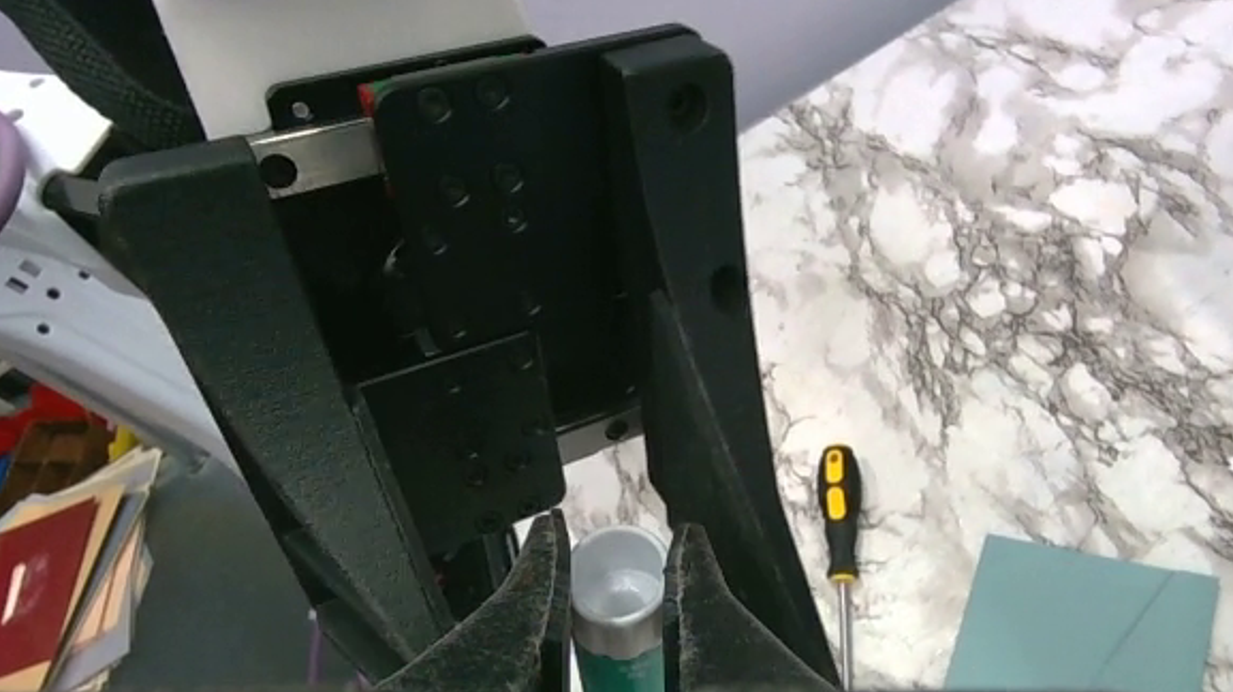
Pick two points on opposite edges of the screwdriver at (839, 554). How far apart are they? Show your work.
Actual span ≈ 11.8 cm
Endpoints: (839, 445), (839, 650)
Span in pixels = 650 - 445 = 205 px
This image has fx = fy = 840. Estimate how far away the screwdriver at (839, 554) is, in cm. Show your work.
Depth = focal length * actual span / span in pixels = 840 * 11.8 / 205 = 48.4 cm
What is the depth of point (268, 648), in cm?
65.0
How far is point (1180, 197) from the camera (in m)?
0.519
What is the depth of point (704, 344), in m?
0.150
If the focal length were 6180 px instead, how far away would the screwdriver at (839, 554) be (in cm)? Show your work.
Depth = focal length * actual span / span in pixels = 6180 * 11.8 / 205 = 355.7 cm
